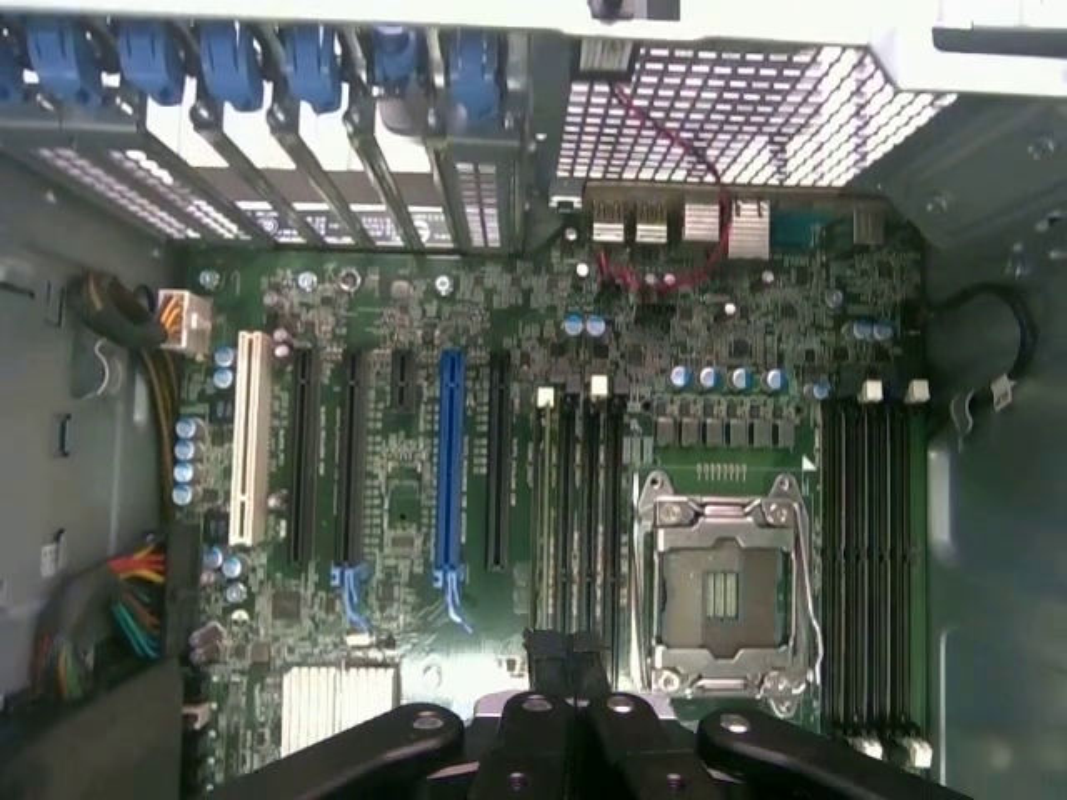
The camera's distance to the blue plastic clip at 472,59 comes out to one hundred sixty millimetres.
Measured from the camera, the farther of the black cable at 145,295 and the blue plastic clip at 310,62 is the black cable.
